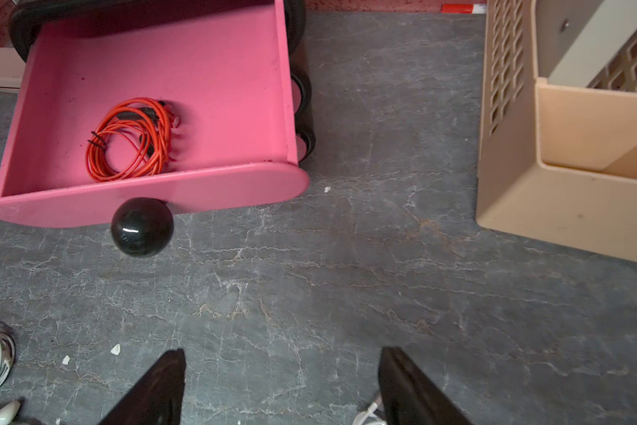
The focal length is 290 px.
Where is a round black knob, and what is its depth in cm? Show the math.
Position in the image: (143, 218)
Endpoints: (142, 198), (142, 256)
Span in the image = 256 - 198 = 58 px
True span: about 2.8 cm
Depth = focal length * true span / span in the image = 290 * 2.8 / 58 = 14.0 cm
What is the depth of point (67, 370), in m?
0.26
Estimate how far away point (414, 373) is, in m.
0.08
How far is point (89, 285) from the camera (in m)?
0.29
